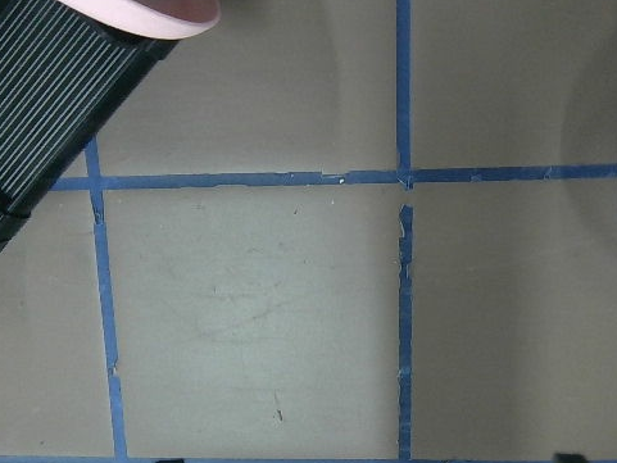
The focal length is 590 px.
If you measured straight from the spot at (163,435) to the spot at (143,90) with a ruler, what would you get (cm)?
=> 28.2 cm
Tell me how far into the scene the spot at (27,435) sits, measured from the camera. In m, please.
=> 0.507 m
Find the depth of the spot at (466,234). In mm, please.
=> 454 mm
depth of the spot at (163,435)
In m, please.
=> 0.498 m
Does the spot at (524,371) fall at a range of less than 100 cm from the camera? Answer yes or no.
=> yes
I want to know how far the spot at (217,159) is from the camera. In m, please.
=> 0.458 m
